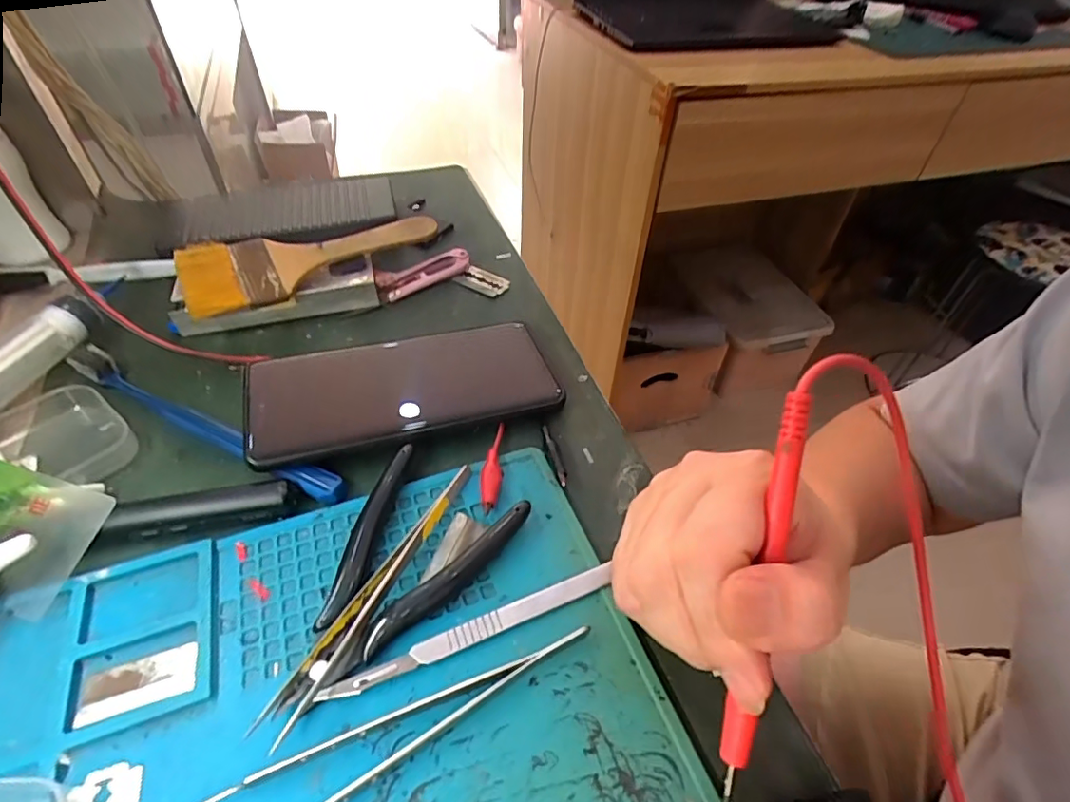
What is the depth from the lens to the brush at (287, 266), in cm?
35.4
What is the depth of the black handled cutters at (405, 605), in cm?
23.1
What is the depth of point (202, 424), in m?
0.276
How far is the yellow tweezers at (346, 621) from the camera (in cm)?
22.9
